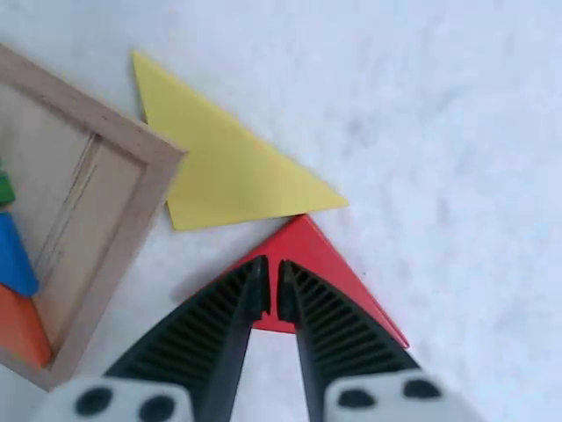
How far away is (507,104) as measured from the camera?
0.478 ft

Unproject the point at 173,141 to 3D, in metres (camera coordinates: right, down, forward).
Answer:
(-0.044, -0.027, 0.150)

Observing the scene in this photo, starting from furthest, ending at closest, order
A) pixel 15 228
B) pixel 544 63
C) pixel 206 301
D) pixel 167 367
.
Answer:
pixel 15 228, pixel 544 63, pixel 206 301, pixel 167 367

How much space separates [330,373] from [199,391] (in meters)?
0.03

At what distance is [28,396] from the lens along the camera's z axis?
185mm

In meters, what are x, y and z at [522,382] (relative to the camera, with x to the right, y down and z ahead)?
(0.098, 0.073, 0.168)

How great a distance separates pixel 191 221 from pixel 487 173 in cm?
11.5

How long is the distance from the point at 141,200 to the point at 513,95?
0.479 feet

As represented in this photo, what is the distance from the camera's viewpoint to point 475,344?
16.6 centimetres

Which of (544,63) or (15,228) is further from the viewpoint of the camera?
(15,228)

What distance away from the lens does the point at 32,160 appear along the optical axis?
0.521ft

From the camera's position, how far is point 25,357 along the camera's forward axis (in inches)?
6.88

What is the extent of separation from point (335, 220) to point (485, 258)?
6.1 centimetres

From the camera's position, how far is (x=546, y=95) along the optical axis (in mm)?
144

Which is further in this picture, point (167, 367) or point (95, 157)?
point (95, 157)

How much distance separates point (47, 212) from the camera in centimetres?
16.3

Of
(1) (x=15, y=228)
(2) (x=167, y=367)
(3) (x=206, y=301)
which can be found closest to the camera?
(2) (x=167, y=367)

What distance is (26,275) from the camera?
0.17 m

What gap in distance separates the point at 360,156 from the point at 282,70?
1.71 inches

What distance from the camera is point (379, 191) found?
0.509 ft

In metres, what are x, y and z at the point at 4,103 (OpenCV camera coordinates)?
(-0.111, -0.042, 0.154)

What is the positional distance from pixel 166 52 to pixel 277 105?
0.05m
